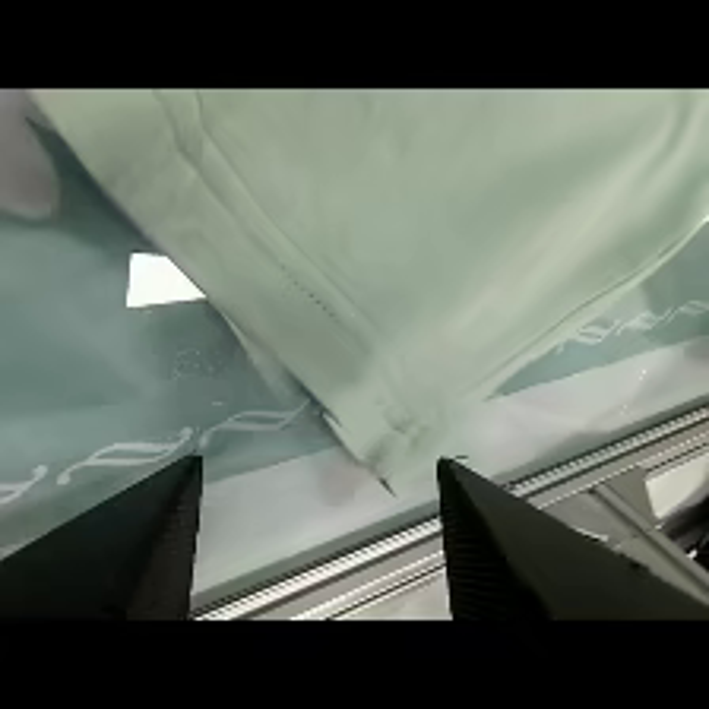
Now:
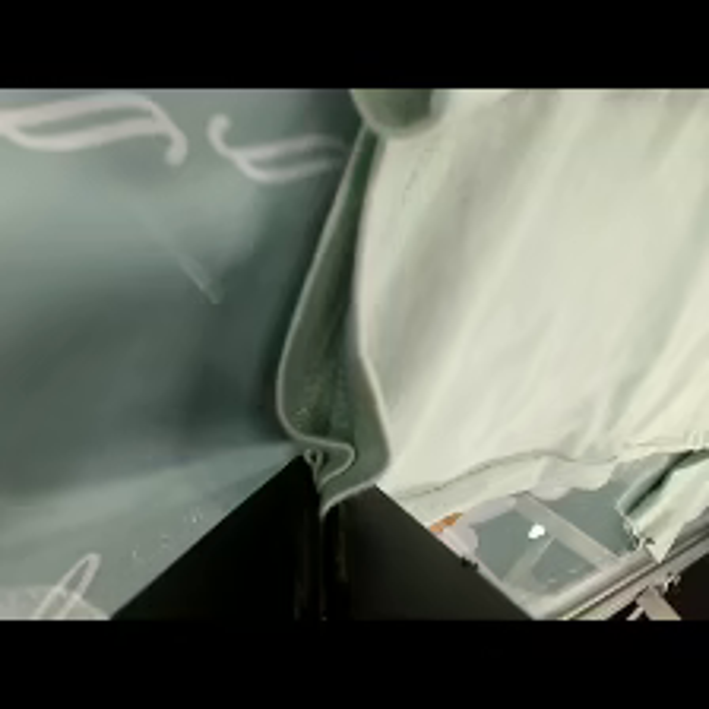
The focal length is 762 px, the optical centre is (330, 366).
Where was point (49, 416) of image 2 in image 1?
out of view
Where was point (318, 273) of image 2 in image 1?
out of view
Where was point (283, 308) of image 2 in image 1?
out of view
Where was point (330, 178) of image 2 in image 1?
out of view
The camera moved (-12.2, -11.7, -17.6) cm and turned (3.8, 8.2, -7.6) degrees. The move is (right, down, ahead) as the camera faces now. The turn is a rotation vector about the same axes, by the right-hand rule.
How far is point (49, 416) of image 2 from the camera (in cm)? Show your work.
Same point in image 1: out of view, so can't triangulate
Estimated depth ~ 12.2 cm
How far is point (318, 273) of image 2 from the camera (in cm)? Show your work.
Same point in image 1: out of view, so can't triangulate
Estimated depth ~ 13.4 cm
